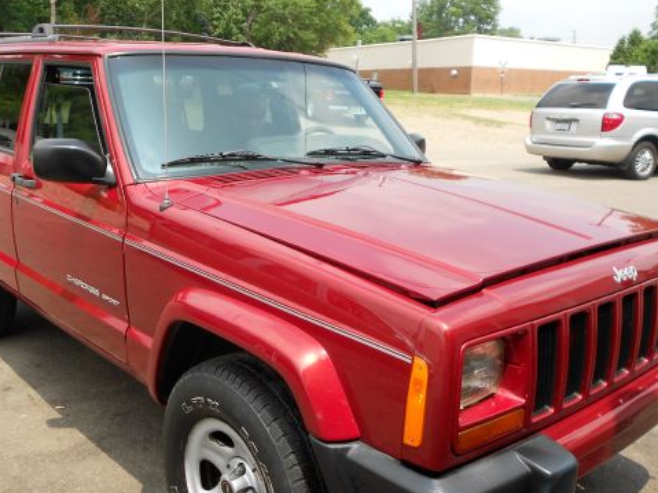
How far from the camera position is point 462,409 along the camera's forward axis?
198 centimetres

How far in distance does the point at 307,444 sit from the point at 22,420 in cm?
213

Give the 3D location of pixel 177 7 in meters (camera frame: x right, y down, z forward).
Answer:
(-7.99, -12.64, 37.42)

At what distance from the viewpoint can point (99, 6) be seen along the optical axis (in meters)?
37.7

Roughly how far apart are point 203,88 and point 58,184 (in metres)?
0.82

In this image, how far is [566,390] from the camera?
2.29 m

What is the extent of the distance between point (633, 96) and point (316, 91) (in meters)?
11.1

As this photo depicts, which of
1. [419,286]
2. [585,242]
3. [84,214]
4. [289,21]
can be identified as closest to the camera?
[419,286]

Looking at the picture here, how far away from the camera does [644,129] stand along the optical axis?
43.6 feet

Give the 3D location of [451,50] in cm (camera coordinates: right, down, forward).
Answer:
(871, -1403, 5163)

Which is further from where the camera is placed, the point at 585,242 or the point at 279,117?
the point at 279,117

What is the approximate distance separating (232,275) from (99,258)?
0.94 meters

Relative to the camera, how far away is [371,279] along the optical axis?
2073 mm

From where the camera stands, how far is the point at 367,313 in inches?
78.6

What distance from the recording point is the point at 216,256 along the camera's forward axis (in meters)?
2.46

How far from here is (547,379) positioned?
2.18 m

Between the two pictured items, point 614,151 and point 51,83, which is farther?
point 614,151

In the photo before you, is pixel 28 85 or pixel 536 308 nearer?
pixel 536 308

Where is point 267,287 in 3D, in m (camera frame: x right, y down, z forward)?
(-0.20, 0.13, 2.27)

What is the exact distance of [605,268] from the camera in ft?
7.78

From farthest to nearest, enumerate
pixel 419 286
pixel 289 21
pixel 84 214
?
pixel 289 21, pixel 84 214, pixel 419 286

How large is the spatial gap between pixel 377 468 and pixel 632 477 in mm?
1987

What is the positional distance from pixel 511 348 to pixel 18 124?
9.39 feet
